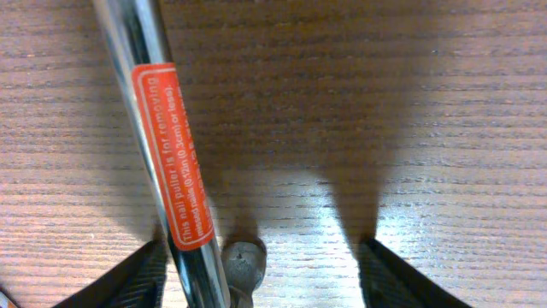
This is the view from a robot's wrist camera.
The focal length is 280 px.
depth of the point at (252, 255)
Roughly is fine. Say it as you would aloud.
Four inches
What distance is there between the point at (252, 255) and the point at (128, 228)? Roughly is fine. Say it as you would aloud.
Two inches
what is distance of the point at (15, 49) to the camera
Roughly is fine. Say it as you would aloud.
Three inches
